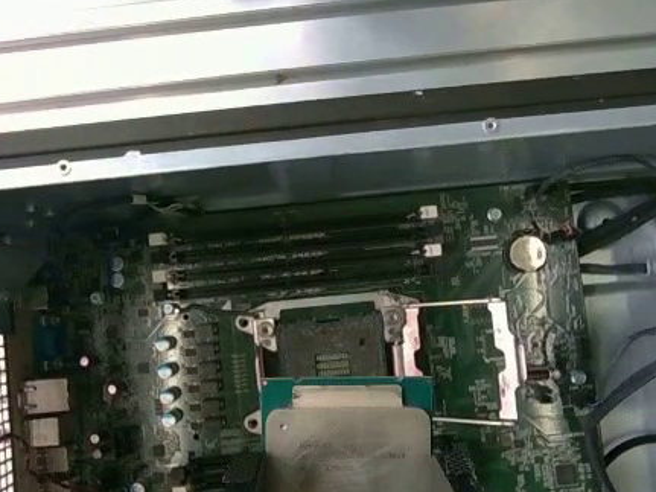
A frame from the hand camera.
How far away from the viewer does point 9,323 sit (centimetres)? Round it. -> Maybe 30 centimetres.
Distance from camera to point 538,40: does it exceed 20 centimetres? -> Yep
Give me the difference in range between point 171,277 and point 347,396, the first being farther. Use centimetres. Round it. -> It's 16 centimetres farther away.
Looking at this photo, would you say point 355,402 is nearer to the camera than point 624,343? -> Yep
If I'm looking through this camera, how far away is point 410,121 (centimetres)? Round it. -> That's 19 centimetres.
